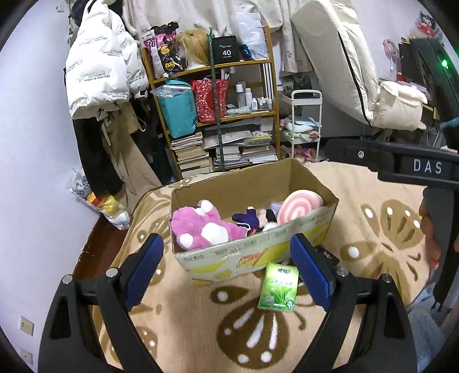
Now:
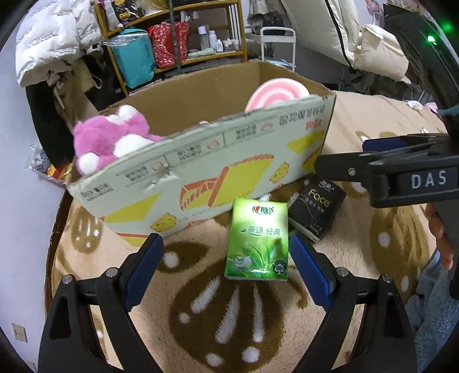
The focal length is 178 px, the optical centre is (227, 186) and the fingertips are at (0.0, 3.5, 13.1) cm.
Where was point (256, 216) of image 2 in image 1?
[279, 274]
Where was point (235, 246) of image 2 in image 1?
[266, 290]
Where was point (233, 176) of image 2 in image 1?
[269, 251]
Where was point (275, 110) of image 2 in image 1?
[297, 220]
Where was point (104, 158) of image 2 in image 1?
[196, 238]
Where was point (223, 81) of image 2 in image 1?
[264, 176]
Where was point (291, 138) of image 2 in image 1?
[305, 230]
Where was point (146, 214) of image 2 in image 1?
[215, 269]
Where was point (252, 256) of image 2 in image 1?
[275, 296]
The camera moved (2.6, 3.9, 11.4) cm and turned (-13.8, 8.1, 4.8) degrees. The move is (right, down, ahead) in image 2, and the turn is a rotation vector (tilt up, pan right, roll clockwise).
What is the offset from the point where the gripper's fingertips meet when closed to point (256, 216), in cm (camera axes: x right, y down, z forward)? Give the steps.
In image 1: (279, 274)
Lens distortion: too large to triangulate
Estimated depth ≈ 15.4 cm
Right of the camera = (x - centre x) × depth / focal length = (256 - 227) × 15.4 / 178 = 2.5 cm
Down from the camera = (y - centre y) × depth / focal length = (216 - 186) × 15.4 / 178 = 2.6 cm
Offset = (right, down, depth) - fingertips = (2.5, 2.6, 15.4) - (0.0, 3.5, 13.1) = (2.5, -0.9, 2.3) cm
Between the fingers? no
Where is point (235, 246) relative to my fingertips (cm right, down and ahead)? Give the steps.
In image 1: (266, 290)
Lens distortion: too large to triangulate
Estimated depth ≈ 14.1 cm
Right of the camera ≈ 0.7 cm
Down from the camera ≈ 4.9 cm
Offset = (right, down, depth) - fingertips = (0.7, 4.9, 14.1) - (0.0, 3.5, 13.1) = (0.7, 1.4, 1.0) cm
Between the fingers? maybe
